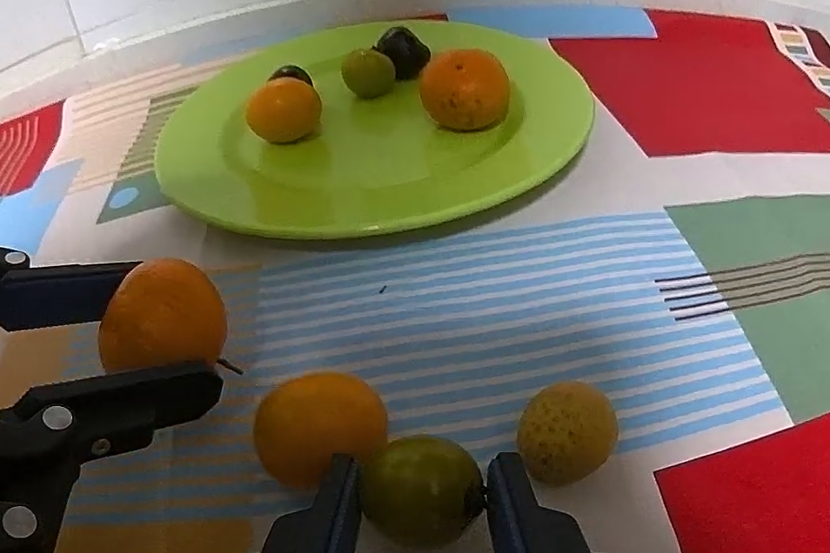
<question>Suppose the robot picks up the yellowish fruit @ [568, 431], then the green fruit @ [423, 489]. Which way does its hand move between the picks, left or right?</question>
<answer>left</answer>
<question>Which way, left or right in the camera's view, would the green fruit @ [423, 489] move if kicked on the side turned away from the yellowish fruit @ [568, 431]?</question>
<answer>right</answer>
